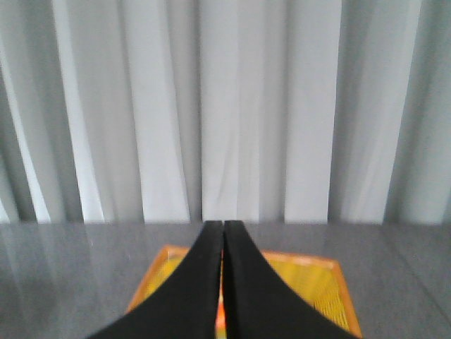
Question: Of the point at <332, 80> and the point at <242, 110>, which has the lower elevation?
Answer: point at <242, 110>

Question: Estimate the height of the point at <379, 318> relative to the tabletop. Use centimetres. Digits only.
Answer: 0.0

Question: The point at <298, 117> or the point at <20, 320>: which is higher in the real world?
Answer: point at <298, 117>

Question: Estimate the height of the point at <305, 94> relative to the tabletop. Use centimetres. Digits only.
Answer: 28.8

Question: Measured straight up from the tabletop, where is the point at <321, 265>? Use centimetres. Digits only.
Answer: 5.8

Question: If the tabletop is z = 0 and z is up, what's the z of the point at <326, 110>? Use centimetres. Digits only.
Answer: 25.8

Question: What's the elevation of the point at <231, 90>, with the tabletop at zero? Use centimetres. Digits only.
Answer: 29.5

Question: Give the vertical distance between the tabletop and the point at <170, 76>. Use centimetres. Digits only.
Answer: 31.7

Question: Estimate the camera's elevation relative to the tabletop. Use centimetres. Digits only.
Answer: 43.7

